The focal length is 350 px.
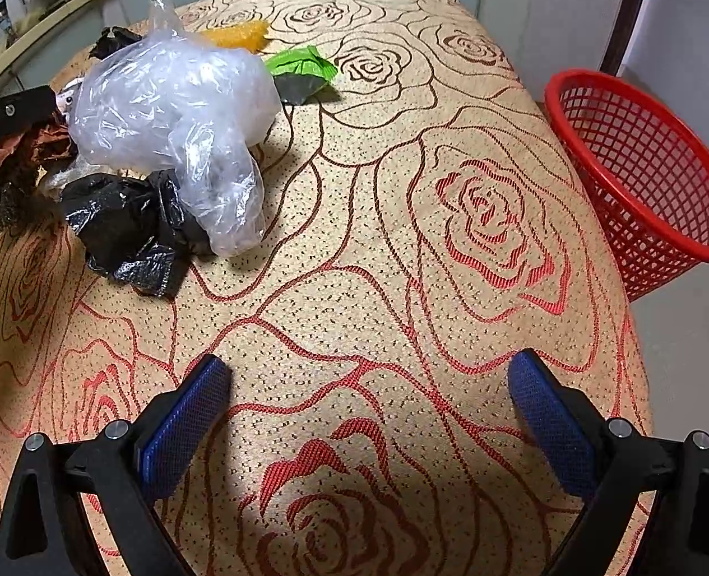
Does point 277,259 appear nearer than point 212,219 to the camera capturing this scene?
No

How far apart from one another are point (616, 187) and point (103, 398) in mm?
275

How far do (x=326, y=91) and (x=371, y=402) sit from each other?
0.593 feet

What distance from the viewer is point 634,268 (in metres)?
0.185

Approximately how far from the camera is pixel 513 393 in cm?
10.5

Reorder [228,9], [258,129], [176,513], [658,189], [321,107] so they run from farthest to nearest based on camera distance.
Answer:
[228,9]
[658,189]
[321,107]
[258,129]
[176,513]

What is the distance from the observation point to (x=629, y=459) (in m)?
0.051

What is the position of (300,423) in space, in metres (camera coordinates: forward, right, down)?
(0.108, -0.018, 0.045)

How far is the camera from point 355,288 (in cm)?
12.9

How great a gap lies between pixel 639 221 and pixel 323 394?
0.620ft

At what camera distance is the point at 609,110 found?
0.237m

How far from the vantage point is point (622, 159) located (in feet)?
0.880

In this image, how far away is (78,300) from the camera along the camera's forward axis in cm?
13.3

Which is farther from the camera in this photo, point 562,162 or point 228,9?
point 228,9

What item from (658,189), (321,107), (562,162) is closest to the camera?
(562,162)

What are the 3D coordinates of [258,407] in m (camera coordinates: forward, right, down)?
(0.111, -0.033, 0.041)

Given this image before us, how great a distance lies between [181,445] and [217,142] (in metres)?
0.098

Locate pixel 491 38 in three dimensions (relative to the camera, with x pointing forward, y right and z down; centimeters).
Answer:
(22.6, 11.9, -21.6)

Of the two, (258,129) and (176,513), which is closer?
(176,513)

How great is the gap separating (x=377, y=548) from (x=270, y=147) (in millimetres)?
184

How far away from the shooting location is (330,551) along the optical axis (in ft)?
0.286

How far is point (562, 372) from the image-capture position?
4.24 inches

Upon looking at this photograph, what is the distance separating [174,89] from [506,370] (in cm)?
16.8
